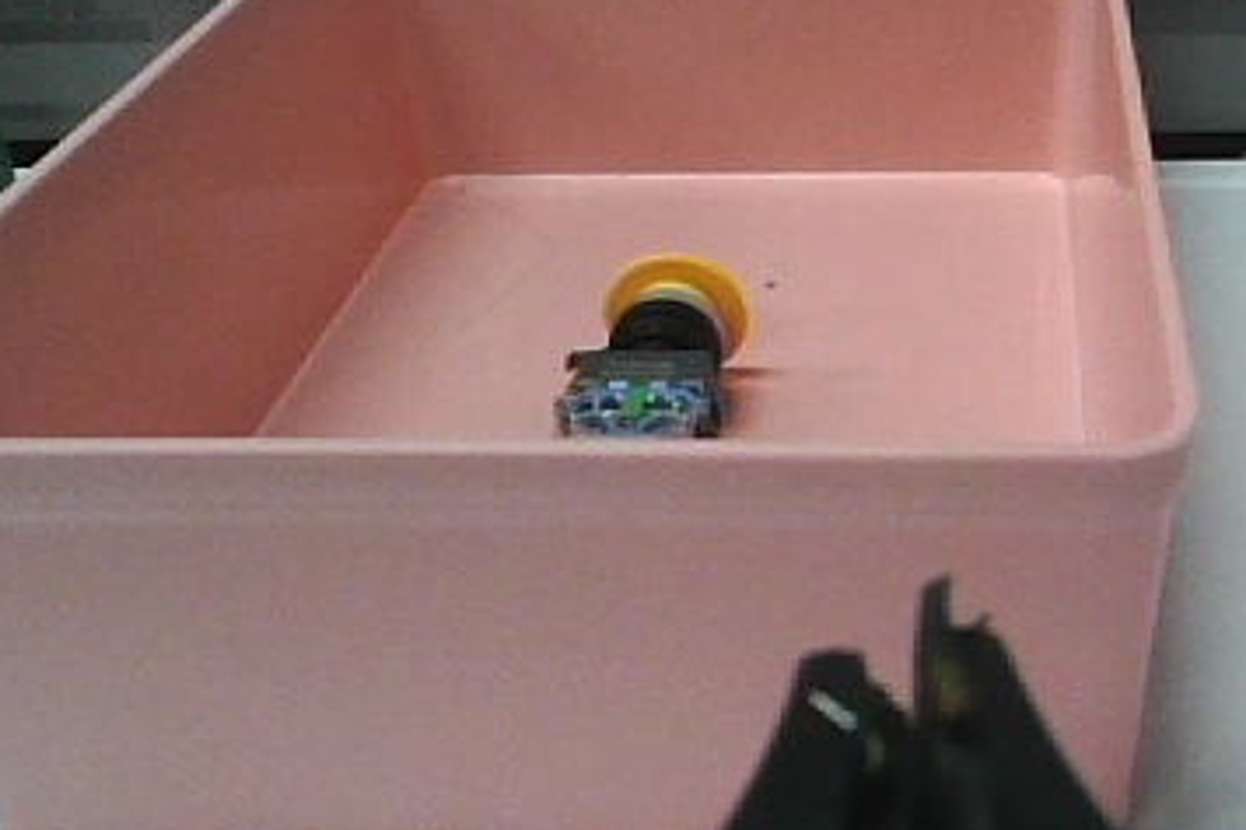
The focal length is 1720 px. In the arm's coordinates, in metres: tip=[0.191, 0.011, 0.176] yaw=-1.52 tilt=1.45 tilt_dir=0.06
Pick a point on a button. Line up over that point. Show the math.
Button: pixel (659, 344)
Going straight down, the gripper lands: below the picture
Gap right in the picture ≈ -0.068 m
Gap up in the picture ≈ 0.289 m
Picture right, in the arm's axes = (cos(yaw), sin(yaw)) = (cos(-1.52), sin(-1.52)) = (0.051, -0.999)
Picture up, in the arm's axes = (-sin(yaw), cos(yaw)) = (0.999, 0.051)
Move = gap right × picture right + gap up × picture up = -0.068 × (0.051, -0.999) + 0.289 × (0.999, 0.051) = (0.285, 0.083) m
Goal = tip + move = (0.191, 0.011) + (0.285, 0.083) = (0.476, 0.094) m
Length of the move = √(0.285² + 0.083²) = 0.297 m
Lined up before moving (within 0.02 m)? 0.297 ≥ 0.02, so no
